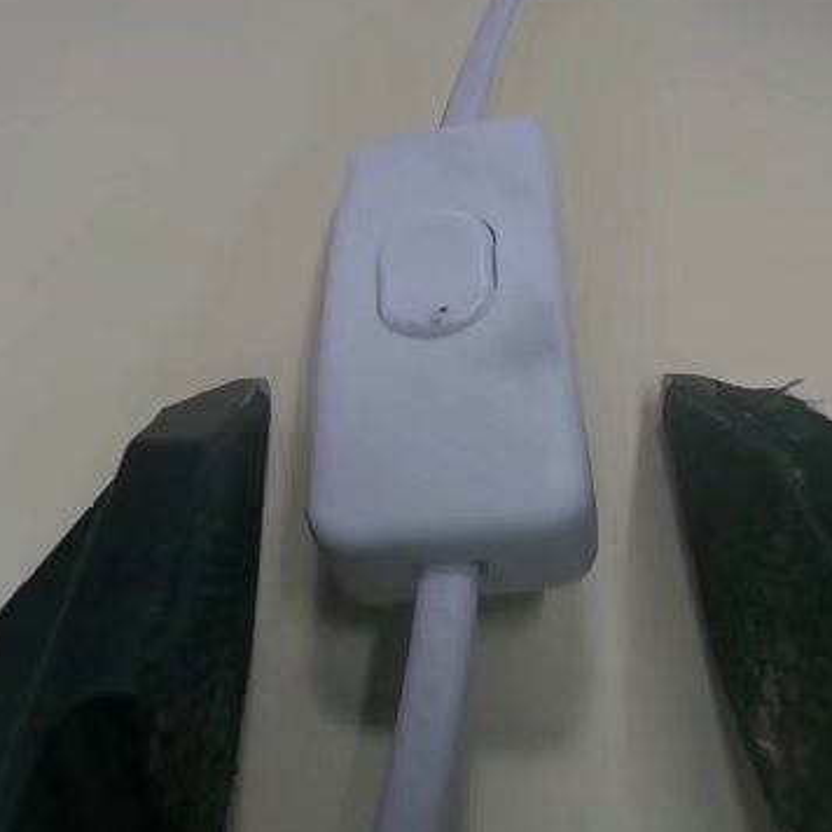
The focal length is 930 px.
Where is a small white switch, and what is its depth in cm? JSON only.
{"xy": [435, 262], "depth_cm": 9.7}
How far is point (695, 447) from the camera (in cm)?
9.5
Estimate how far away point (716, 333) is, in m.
0.113
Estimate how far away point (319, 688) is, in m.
0.091
